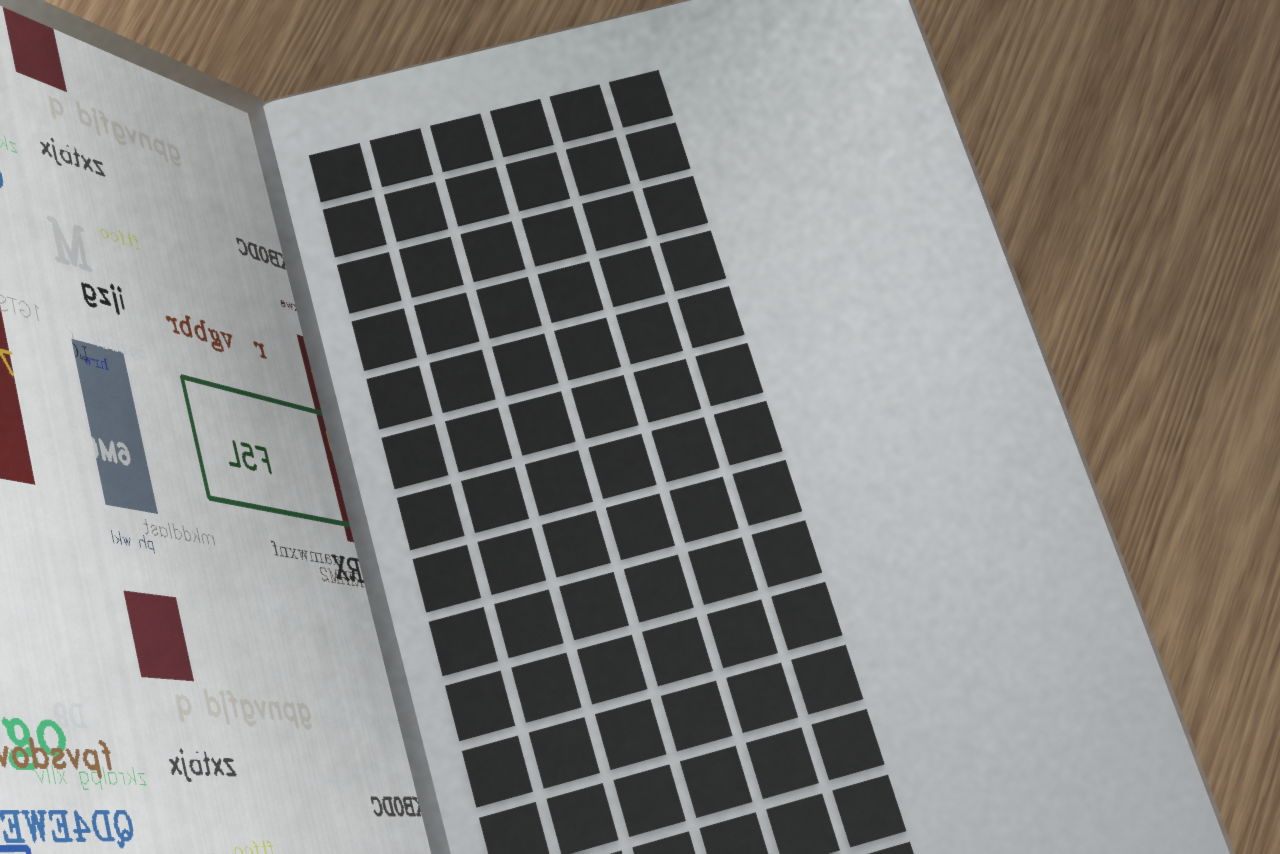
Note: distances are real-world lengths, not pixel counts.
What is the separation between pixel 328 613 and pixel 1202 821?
0.803 ft

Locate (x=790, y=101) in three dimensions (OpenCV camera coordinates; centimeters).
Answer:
(4.7, -10.1, 64.6)

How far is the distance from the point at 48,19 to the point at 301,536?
0.156 m

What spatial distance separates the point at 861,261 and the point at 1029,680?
13.5 cm

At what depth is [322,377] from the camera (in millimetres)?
609

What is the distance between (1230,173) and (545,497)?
0.240 m

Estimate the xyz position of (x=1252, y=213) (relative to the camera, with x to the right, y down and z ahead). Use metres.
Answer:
(0.190, -0.066, 0.648)

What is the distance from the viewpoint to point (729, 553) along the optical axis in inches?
23.42

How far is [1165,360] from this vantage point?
2.070ft

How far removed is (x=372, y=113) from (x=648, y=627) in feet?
0.601

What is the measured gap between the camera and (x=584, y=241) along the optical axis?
62.9 centimetres

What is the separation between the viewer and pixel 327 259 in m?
0.626

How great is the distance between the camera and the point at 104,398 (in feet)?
1.702

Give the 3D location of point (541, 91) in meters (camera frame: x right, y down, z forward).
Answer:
(-0.030, -0.104, 0.646)

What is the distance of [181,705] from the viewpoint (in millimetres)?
496

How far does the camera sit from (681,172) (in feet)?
2.091

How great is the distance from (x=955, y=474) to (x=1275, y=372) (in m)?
0.108

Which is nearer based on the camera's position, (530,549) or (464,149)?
(530,549)

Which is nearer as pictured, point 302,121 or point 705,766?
point 705,766

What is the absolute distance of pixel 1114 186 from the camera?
0.651 metres
